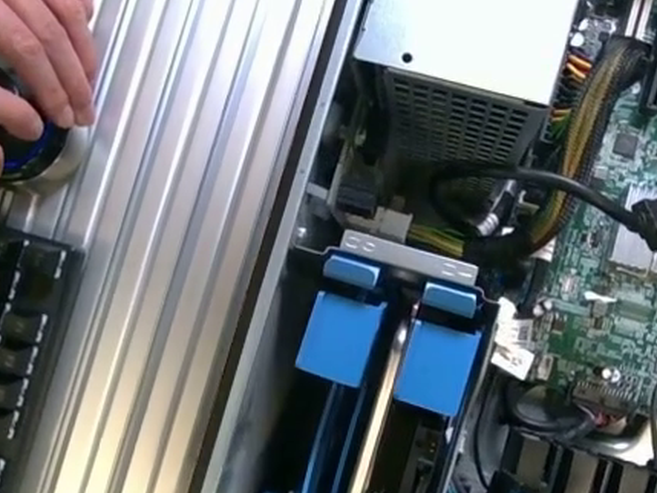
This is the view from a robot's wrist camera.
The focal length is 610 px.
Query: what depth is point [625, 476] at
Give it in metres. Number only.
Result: 0.227
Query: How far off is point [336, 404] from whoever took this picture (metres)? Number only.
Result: 0.209
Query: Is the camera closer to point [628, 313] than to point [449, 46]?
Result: no
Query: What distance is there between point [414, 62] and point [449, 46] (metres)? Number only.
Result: 0.012
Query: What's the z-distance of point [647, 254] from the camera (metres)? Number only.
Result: 0.301
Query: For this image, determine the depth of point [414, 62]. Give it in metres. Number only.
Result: 0.190
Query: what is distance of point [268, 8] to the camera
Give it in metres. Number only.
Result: 0.388
